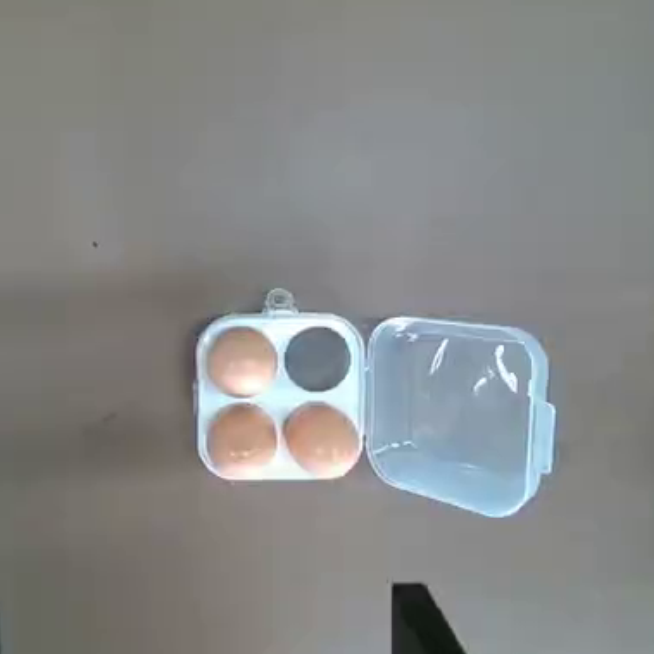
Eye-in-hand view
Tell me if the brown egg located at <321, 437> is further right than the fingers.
Yep.

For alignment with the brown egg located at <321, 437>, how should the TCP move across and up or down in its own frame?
5.8 cm right and 2.3 cm down.

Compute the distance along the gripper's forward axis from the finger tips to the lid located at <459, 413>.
23.2 cm.

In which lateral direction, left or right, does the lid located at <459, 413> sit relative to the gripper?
Right.

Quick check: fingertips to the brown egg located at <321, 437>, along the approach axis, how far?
24.2 cm.

